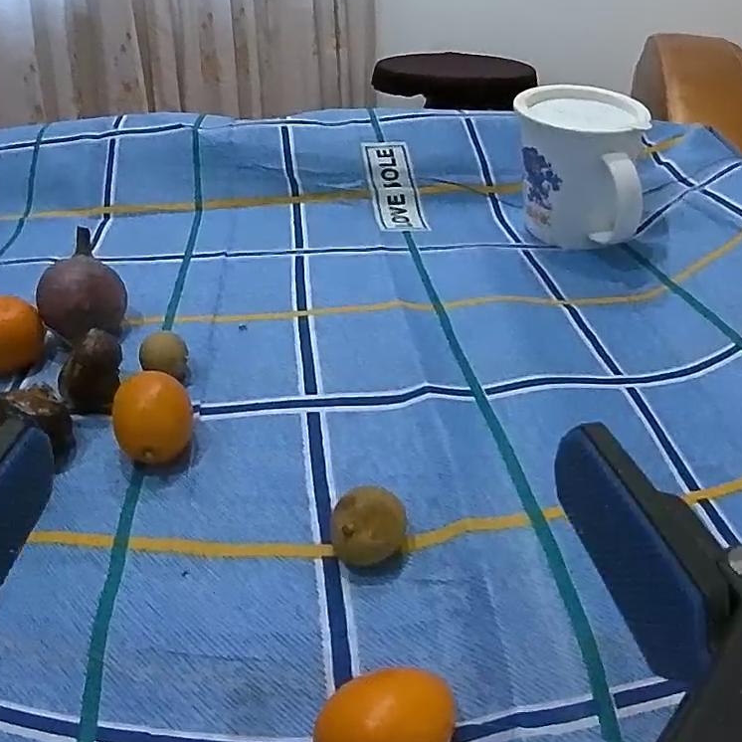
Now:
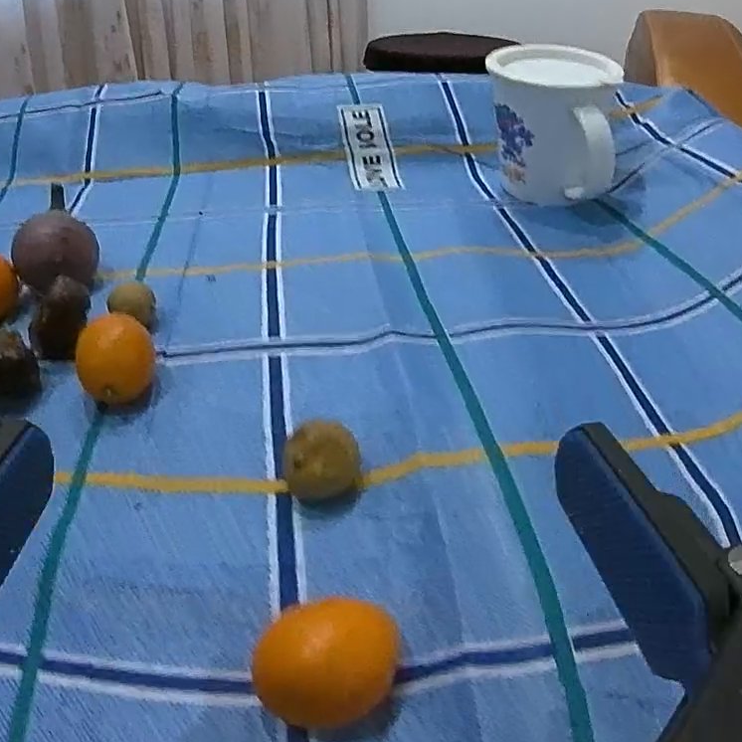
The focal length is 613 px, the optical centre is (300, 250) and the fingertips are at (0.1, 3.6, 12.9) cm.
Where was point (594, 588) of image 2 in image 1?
[633, 647]
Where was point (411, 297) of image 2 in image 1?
[445, 350]
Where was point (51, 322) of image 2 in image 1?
[82, 376]
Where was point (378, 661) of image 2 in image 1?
[436, 727]
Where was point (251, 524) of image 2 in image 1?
[300, 591]
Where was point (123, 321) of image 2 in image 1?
[160, 379]
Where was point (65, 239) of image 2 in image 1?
[92, 286]
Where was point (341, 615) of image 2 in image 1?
[400, 683]
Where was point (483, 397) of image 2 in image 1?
[522, 456]
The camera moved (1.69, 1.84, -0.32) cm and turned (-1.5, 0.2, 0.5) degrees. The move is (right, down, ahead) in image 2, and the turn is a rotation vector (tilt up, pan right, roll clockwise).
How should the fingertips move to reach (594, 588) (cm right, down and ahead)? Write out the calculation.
Match in image 1: (633, 647)
Lens distortion: too large to triangulate
Depth by eye ≈ 14.5 cm
Right of the camera ≈ 8.6 cm
Down from the camera ≈ 10.0 cm
Offset = (right, down, depth) - fingertips = (8.6, 10.0, 14.5) - (0.1, 3.6, 12.9) = (8.5, 6.4, 1.6) cm
If I closed now, would that point be between the fingertips? no
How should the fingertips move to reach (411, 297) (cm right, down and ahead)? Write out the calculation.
Match in image 1: (445, 350)
Lens distortion: too large to triangulate
Depth by eye ≈ 30.6 cm
Right of the camera = (x - centre x) × depth / focal length = (411 - 300) × 30.6 / 613 = 5.5 cm
Down from the camera = (y - centre y) × depth / focal length = (297 - 250) × 30.6 / 613 = 2.3 cm
Offset = (right, down, depth) - fingertips = (5.5, 2.3, 30.6) - (0.1, 3.6, 12.9) = (5.4, -1.3, 17.7) cm
If I closed now, would that point be between the fingertips? no
